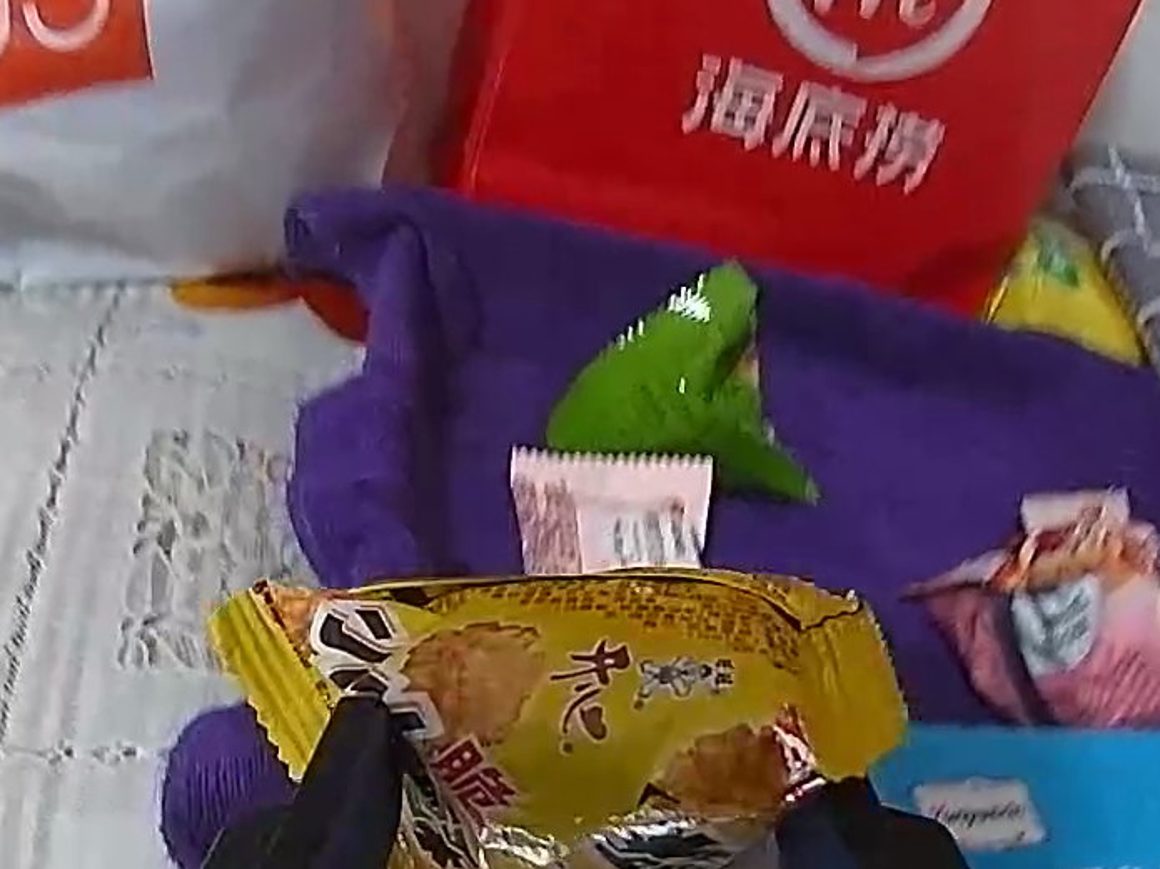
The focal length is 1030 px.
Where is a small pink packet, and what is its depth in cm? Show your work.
Position in the image: (610, 509)
Edges: (514, 512), (710, 512)
Size in the image = 710 - 514 = 196 px
True size ≈ 5.2 cm
Depth = focal length · true size / size in the image = 1030 · 5.2 / 196 = 27.3 cm
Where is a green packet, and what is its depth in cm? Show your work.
Position in the image: (678, 382)
Edges: (682, 456), (725, 264)
Size in the image = √((725 - 682)² + (456 - 264)²) = 197 px
True size ≈ 5.4 cm
Depth = focal length · true size / size in the image = 1030 · 5.4 / 197 = 28.2 cm
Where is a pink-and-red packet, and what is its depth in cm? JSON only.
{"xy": [1075, 622], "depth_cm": 23.4}
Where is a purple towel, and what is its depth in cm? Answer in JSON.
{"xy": [935, 406], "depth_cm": 38.2}
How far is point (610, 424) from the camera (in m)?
0.285
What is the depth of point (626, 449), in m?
0.286
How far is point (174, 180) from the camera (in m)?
0.278
